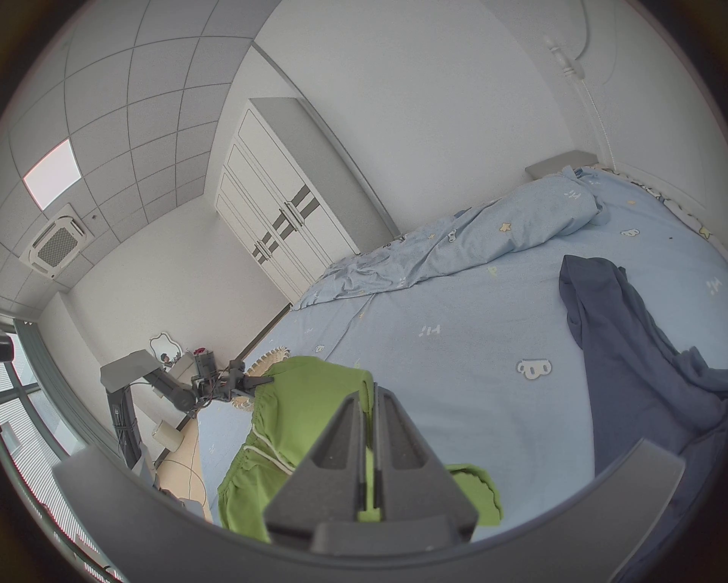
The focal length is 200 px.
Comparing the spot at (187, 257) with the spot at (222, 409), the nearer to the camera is the spot at (222, 409).
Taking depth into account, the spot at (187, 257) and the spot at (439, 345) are 383.0 centimeters apart.
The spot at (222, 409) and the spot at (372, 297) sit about 85.0 centimeters from each other.
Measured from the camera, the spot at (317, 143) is 134.5 centimeters away.
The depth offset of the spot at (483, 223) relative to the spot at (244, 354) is -244.4 centimeters.
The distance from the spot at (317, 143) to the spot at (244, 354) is 325.5 centimeters.
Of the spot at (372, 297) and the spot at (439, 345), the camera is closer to the spot at (439, 345).
